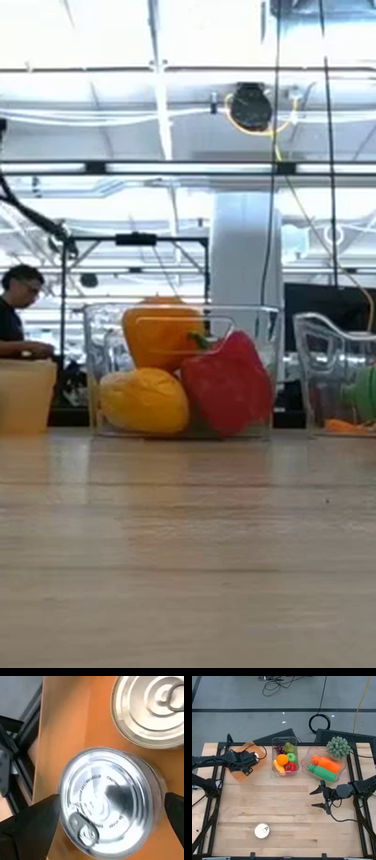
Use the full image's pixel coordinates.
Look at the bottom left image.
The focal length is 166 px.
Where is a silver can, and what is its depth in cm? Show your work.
Location: (107, 801)
Endpoints: (60, 780), (154, 826)
Size in pixels = sqrt((154 - 60)^2 + (826 - 780)^2) = 105 px
True size: about 8.0 cm
Depth = focal length * true size / size in pixels = 166 * 8.0 / 105 = 12.6 cm
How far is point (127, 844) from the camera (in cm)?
11.3
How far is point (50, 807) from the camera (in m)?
0.089
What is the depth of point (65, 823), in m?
0.136
